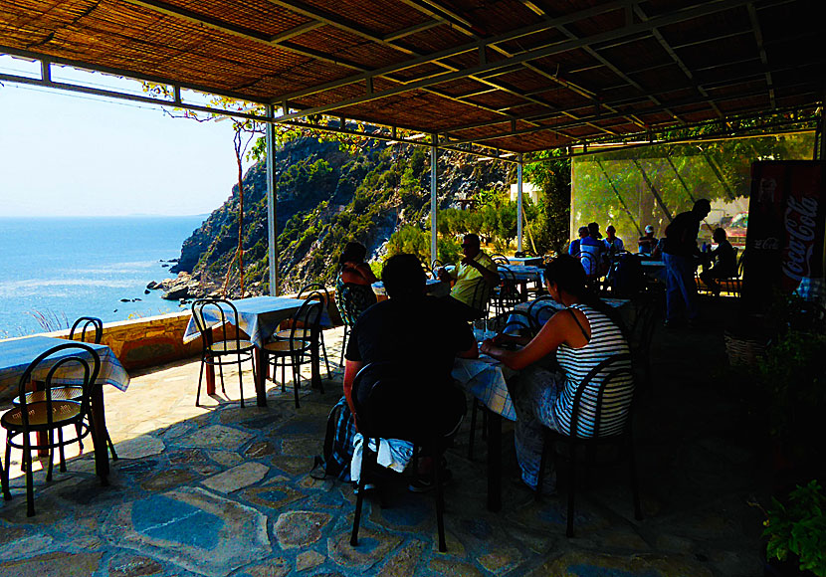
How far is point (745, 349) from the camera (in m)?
4.117
